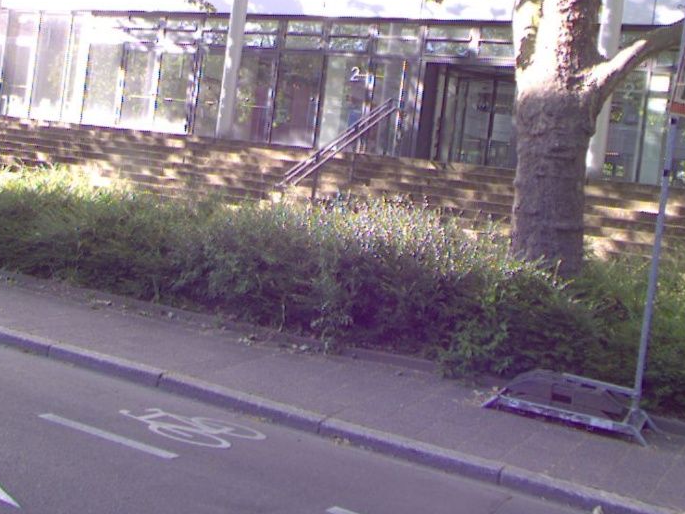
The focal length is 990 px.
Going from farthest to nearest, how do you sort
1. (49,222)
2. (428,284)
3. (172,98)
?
1. (172,98)
2. (49,222)
3. (428,284)

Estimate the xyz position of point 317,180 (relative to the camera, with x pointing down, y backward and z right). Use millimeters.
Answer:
(-1231, -16351, -439)

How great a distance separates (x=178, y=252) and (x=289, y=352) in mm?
1837

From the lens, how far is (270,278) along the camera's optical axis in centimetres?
933

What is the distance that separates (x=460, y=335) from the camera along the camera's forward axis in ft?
28.2

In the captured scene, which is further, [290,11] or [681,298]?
[290,11]

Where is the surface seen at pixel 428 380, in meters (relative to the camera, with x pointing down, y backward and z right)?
(0.97, -8.38, 0.69)

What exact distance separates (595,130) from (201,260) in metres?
3.88

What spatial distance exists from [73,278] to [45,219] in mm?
969

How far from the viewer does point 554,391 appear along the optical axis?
7575 millimetres

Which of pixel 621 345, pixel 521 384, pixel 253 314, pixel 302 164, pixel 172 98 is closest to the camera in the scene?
pixel 521 384

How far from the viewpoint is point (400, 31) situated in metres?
26.9

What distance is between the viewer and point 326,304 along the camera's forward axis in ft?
29.4

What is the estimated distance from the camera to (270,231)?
945 centimetres

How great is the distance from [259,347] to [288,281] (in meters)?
0.80

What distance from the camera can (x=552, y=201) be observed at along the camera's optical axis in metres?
8.82

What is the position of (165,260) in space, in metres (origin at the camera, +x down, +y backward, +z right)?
(0.03, -10.16, -1.84)

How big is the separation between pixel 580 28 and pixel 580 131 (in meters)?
0.87

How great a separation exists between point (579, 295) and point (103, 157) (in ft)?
43.5

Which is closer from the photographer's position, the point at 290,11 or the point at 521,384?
the point at 521,384

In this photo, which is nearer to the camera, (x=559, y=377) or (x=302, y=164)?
(x=559, y=377)

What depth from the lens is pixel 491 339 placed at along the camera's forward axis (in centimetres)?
839

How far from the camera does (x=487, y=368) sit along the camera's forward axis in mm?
8430
